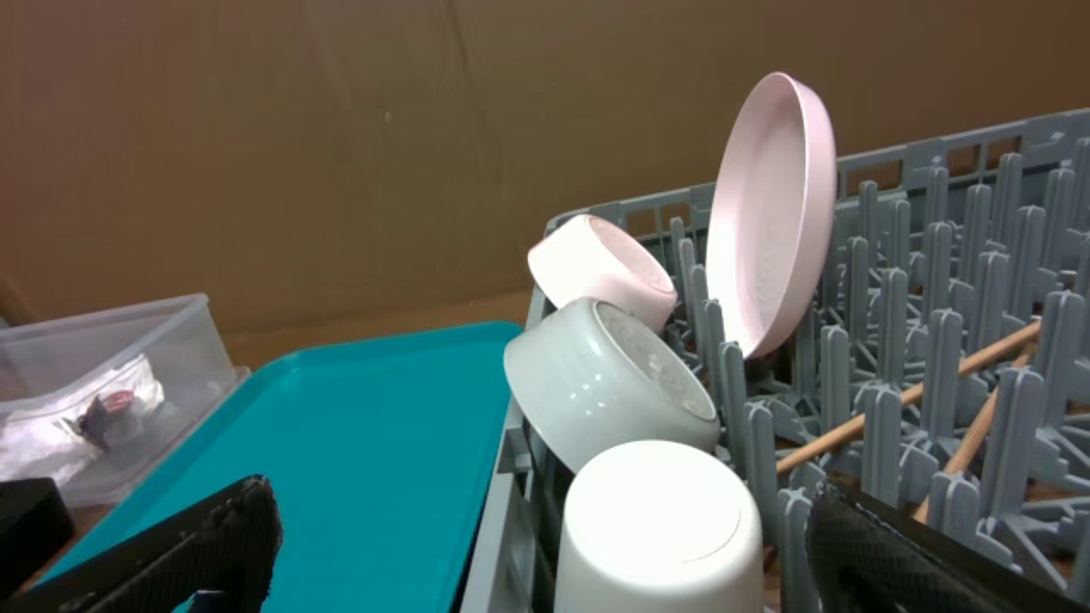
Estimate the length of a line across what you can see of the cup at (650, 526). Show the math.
Physical size ≈ 5.4 cm
Endpoints: (562, 526), (760, 526)
Size in the image = 760 - 562 = 198 px
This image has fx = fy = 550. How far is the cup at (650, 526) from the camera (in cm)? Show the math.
Depth = focal length · physical size / size in the image = 550 · 5.4 / 198 = 15.0 cm
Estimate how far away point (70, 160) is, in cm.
67.6
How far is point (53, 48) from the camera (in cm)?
61.1
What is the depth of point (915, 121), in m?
0.52
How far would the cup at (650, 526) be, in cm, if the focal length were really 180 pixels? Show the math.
Depth = focal length · physical size / size in the image = 180 · 5.4 / 198 = 4.9 cm
